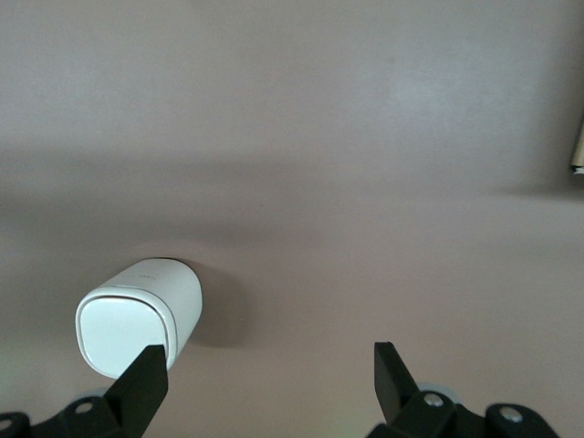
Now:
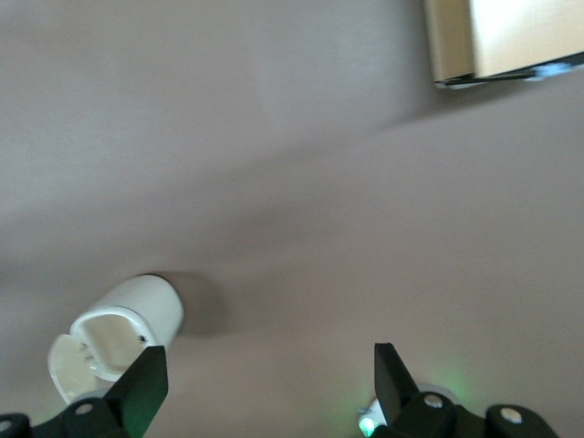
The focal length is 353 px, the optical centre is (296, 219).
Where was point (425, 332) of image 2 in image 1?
hidden
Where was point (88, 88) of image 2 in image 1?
[195, 32]
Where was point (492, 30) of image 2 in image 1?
out of view
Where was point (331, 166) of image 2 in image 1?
[427, 212]
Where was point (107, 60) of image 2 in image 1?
[231, 10]
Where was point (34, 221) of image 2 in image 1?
[64, 154]
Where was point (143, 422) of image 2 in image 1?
on the gripper
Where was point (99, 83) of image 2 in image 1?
[212, 31]
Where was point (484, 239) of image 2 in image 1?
[549, 340]
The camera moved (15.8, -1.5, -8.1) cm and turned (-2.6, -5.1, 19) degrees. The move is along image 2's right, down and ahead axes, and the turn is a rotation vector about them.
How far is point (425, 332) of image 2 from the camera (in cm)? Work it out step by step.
In image 1: hidden, so can't triangulate
Depth ≈ 65.3 cm
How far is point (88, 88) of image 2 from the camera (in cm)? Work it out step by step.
In image 1: (195, 32)
Lens distortion: small
With the camera's turn undone = (195, 32) rotated by (2.6, 5.1, -19) degrees = (169, 55)
Shift in x = 169 - 88 = 81 px
Pixels from centre = 169 - 296 = -127 px
Depth = (focal length * move right - pixels from centre * move ahead) / shift = (353 * 15.8 - (-127) * (-8.1)) / 81 = (5577.4 - 1028.7) / 81 = 4548.7 / 81 = 56.2 cm
